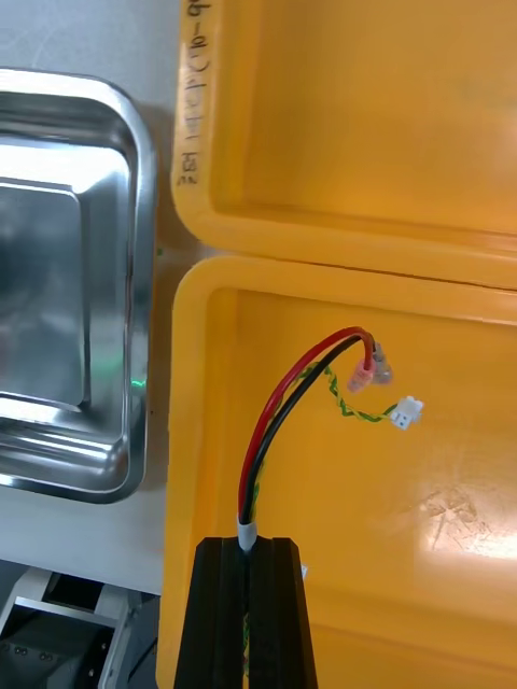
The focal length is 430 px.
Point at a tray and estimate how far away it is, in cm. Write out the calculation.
Pixel: (65, 268)
Edges: (78, 78), (78, 498)
Apparent size = 498 - 78 = 420 px
Real size: about 25.2 cm
Distance from the camera = focal length * real size / apparent size = 430 * 25.2 / 420 = 25.8 cm
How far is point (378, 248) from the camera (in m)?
0.179
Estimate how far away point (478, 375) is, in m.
0.253
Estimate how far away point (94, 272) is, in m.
0.269
